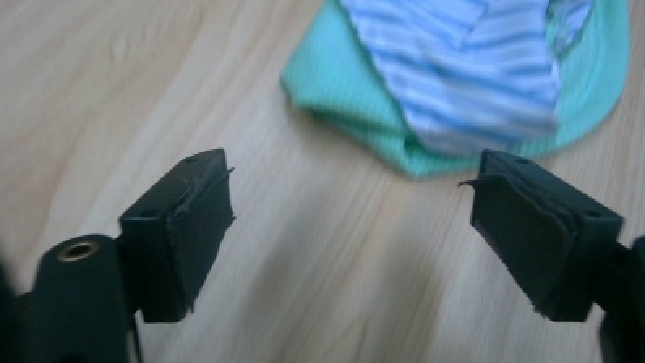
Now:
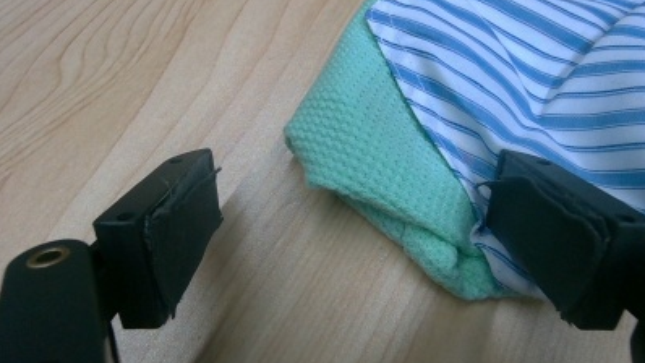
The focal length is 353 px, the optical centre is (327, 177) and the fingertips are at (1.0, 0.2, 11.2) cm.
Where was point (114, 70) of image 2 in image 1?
[152, 48]
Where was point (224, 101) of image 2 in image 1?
[236, 65]
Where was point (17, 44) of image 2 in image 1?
[76, 36]
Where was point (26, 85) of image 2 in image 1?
[88, 62]
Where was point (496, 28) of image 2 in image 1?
[420, 0]
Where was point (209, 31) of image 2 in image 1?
[220, 20]
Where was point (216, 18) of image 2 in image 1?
[224, 10]
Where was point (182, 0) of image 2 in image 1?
out of view
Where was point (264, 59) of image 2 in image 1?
[263, 35]
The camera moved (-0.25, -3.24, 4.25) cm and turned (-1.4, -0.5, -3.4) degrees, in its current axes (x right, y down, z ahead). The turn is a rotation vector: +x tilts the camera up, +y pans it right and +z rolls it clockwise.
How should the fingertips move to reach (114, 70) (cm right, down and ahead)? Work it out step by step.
Same point in image 1: (152, 48)
Lens distortion: small
Corrected for the turn = (152, 48) rotated by (1.4, 0.5, 3.4) degrees = (162, 29)
Shift in x = 162 - 114 = 48 px
Pixels from centre = 162 - 327 = -165 px
Depth = (focal length * move right - pixels from centre * move ahead) / shift = (353 * (-0.25) - (-165) * 4.25) / 48 = (-88.25 - (-701.25)) / 48 = 613 / 48 = 12.8 cm
Right of the camera = (x - centre x) * depth / focal length = (114 - 327) * 12.8 / 353 = -7.7 cm
Down from the camera = (y - centre y) * depth / focal length = (70 - 177) * 12.8 / 353 = -3.9 cm
Offset = (right, down, depth) - fingertips = (-7.7, -3.9, 12.8) - (1.0, 0.2, 11.2) = (-8.7, -4.1, 1.6) cm
Between the fingers? no
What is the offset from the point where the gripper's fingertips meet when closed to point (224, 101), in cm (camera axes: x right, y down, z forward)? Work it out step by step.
Same point in image 1: (236, 65)
Lens distortion: small
Corrected for the turn = (236, 65) rotated by (1.4, 0.5, 3.4) degrees = (246, 51)
Shift in y = 51 - 101 = -50 px
Pixels from centre = 51 - 177 = -126 px
Depth = (focal length * move down - pixels from centre * move ahead) / shift = (353 * (-3.24) - (-126) * 4.25) / (-50) = (-1143.72 - (-535.5)) / (-50) = -608.22 / (-50) = 12.2 cm
Right of the camera = (x - centre x) * depth / focal length = (224 - 327) * 12.2 / 353 = -3.6 cm
Down from the camera = (y - centre y) * depth / focal length = (101 - 177) * 12.2 / 353 = -2.6 cm
Offset = (right, down, depth) - fingertips = (-3.6, -2.6, 12.2) - (1.0, 0.2, 11.2) = (-4.6, -2.8, 1.0) cm
Between the fingers? no
